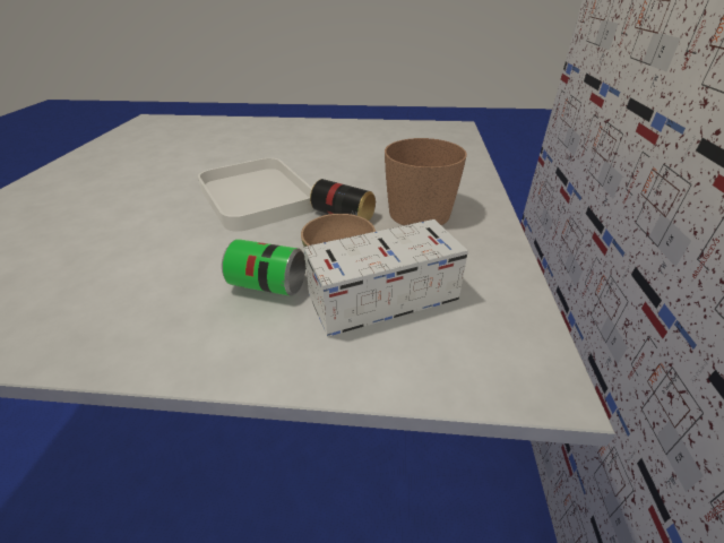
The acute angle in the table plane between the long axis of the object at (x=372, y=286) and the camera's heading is 69 degrees.
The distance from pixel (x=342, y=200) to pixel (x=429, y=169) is 17.8 cm.
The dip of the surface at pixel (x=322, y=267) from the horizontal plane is 1 degree.
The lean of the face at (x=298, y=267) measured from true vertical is 0 degrees.
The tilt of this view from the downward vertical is 53 degrees.
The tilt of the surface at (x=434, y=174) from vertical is 4 degrees.
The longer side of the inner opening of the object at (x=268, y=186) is 25.3 cm.
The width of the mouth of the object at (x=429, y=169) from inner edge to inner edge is 14.8 cm.
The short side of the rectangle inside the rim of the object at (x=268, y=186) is 19.0 cm.
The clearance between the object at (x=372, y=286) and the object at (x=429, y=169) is 11.2 cm.
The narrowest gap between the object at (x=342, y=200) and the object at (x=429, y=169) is 2.5 cm.
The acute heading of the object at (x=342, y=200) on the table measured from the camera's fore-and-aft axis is 59 degrees.
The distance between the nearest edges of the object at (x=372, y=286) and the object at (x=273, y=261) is 1.8 cm.
